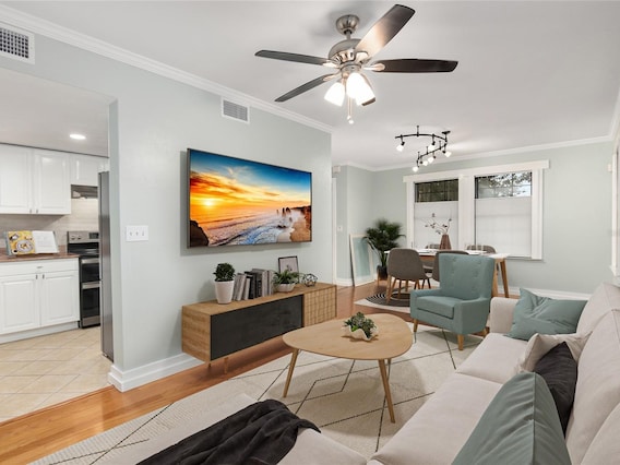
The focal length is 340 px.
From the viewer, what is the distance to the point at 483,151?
618cm

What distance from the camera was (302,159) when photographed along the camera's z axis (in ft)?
13.6

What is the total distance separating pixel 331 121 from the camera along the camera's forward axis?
4330 mm

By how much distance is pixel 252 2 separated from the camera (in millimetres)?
2027

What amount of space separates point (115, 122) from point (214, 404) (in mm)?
2220

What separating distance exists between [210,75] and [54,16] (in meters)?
1.15

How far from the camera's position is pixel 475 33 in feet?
7.96

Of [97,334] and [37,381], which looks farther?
[97,334]

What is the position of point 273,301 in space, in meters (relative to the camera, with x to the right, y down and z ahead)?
(-0.35, 0.66, 3.22)

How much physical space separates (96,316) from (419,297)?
3.94m

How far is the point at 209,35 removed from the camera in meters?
2.36

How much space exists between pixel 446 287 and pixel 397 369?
4.26ft

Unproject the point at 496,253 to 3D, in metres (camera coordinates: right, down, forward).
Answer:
(3.13, 0.36, 5.89)

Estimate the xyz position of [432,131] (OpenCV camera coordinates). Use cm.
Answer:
(172, -142, 486)

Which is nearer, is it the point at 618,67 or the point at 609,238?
the point at 618,67

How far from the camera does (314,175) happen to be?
14.2ft

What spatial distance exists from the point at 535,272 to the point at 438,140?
9.38 ft

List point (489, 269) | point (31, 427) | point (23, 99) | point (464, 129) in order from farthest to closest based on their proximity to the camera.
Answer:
point (464, 129), point (489, 269), point (23, 99), point (31, 427)

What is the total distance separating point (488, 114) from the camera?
417 centimetres

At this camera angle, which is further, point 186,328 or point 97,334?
point 97,334

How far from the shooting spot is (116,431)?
2.05 meters

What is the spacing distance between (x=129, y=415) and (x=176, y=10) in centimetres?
263

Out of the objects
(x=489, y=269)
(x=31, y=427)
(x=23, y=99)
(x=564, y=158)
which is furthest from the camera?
(x=564, y=158)
